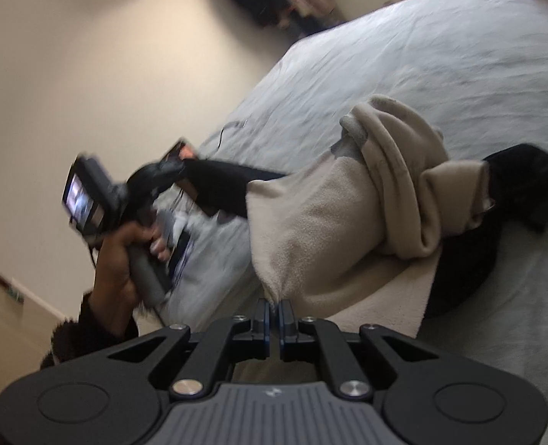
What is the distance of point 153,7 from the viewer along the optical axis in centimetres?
158.6

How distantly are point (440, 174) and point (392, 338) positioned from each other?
0.419ft

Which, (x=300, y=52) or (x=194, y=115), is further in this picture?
(x=194, y=115)

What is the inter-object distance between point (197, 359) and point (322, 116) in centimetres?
55.8

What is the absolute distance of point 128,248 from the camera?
11.41 inches

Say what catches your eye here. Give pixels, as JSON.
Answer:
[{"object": "black garment", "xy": [518, 181]}]

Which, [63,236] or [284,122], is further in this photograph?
[63,236]

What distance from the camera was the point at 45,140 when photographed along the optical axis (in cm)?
121.7

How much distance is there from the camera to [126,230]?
285 millimetres

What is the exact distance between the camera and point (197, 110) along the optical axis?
188.9 cm

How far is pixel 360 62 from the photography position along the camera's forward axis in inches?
24.81

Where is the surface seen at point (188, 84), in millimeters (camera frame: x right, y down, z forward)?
(-623, -1017, 1829)

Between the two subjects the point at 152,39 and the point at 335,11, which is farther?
the point at 335,11

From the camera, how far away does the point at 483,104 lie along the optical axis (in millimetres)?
260

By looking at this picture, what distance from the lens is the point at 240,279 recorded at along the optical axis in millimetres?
367

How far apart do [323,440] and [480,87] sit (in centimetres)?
43.2

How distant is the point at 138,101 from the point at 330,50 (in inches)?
51.56

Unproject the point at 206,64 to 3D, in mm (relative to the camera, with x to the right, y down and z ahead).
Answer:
(-518, -1238, 1918)
